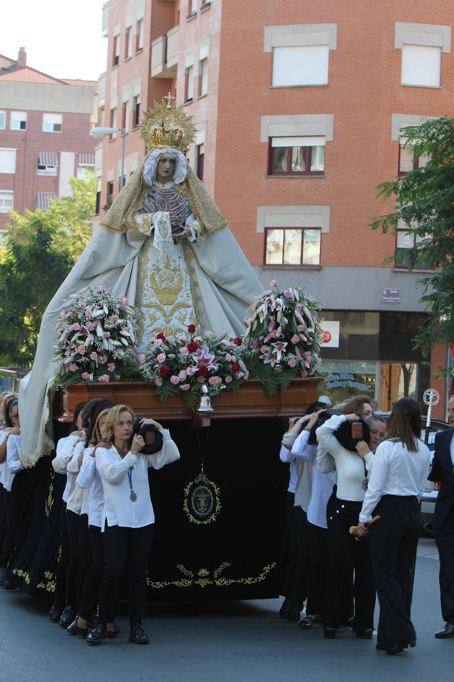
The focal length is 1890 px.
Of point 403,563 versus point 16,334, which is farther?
point 16,334

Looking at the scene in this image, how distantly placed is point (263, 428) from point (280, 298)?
1.10m

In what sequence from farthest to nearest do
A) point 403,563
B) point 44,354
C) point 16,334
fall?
1. point 16,334
2. point 44,354
3. point 403,563

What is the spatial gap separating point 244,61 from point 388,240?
718 cm

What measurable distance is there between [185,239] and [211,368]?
2688mm

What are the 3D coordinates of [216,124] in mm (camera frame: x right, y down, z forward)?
(-298, -6341, 55496)

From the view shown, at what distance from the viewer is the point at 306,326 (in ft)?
52.1

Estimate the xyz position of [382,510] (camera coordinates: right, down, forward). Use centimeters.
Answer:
(107, 117, 1307)

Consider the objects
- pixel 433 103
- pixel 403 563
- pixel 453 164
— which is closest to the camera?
pixel 403 563

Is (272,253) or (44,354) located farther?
(272,253)

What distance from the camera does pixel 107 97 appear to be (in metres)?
75.9

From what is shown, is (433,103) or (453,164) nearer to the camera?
(453,164)

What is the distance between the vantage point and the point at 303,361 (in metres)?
15.8

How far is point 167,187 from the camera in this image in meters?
17.5

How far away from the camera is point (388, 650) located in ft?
43.0

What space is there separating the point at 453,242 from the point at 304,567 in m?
20.2

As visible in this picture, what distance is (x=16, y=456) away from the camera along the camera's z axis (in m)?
17.8

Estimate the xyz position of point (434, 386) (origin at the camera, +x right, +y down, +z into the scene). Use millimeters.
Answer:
(5741, 1266, 52160)

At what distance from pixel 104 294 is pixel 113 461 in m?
2.64

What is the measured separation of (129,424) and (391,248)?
39606 millimetres

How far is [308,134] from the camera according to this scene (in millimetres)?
53814

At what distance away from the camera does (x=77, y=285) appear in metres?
16.7

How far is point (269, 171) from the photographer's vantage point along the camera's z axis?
54917 millimetres
